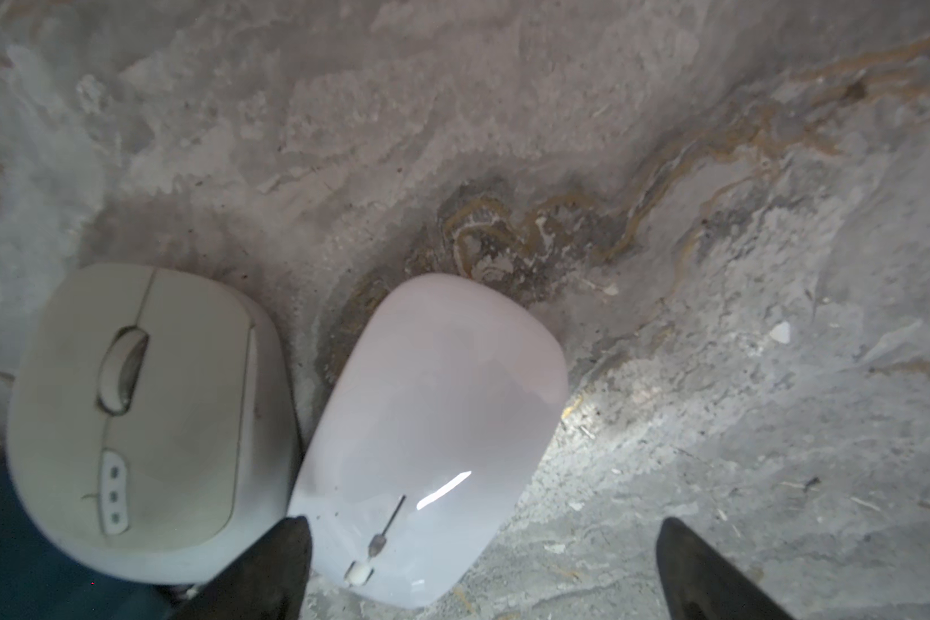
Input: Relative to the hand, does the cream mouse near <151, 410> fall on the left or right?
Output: Left.
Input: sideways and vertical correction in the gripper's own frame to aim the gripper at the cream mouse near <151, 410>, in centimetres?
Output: 8.0 centimetres left, 3.0 centimetres up.
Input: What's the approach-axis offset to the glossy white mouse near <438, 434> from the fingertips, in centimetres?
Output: 0.9 centimetres.
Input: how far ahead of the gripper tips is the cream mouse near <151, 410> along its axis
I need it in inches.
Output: 0.3 inches.
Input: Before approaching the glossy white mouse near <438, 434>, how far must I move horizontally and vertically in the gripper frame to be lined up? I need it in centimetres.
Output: 1.2 centimetres left, 2.4 centimetres up.
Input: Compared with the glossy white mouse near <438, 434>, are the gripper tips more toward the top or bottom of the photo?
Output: Bottom.
